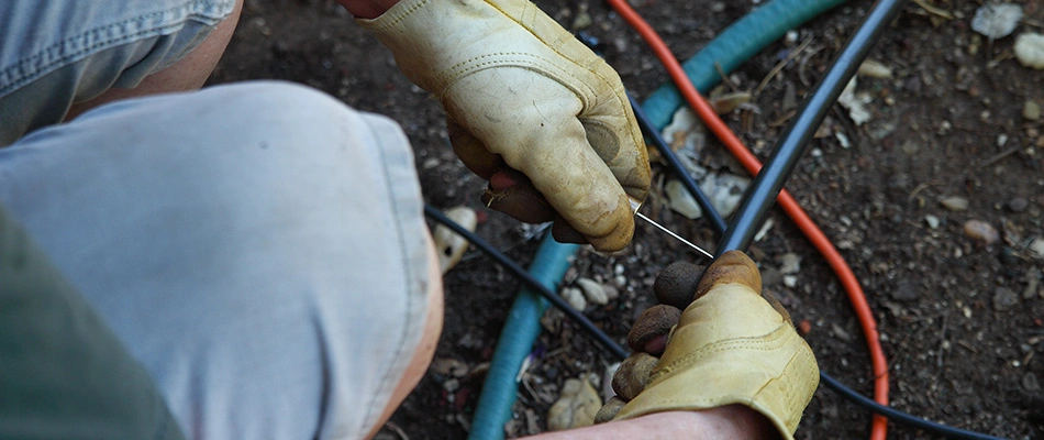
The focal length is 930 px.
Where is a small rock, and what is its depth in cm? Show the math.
Position in the image: (451, 238)
Endpoints: (442, 272), (465, 207)
Size in the image = sqrt((465 - 442)^2 + (272 - 207)^2) = 69 px
Actual size ≈ 5.3 cm
Depth = focal length * actual size / size in the image = 930 * 5.3 / 69 = 71.4 cm
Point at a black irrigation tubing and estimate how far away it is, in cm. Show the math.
Position in the image: (530, 282)
Endpoints: (424, 205), (626, 354)
Size in the image = sqrt((626 - 424)^2 + (354 - 205)^2) = 251 px
Actual size ≈ 17.6 cm
Depth = focal length * actual size / size in the image = 930 * 17.6 / 251 = 65.2 cm
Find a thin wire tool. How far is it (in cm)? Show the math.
Position in the image: (666, 230)
Endpoints: (629, 198), (713, 259)
Size in the image = sqrt((713 - 629)^2 + (259 - 198)^2) = 104 px
Actual size ≈ 6.6 cm
Depth = focal length * actual size / size in the image = 930 * 6.6 / 104 = 59.0 cm
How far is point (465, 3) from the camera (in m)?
0.531
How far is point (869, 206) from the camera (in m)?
0.707
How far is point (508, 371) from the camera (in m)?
0.641
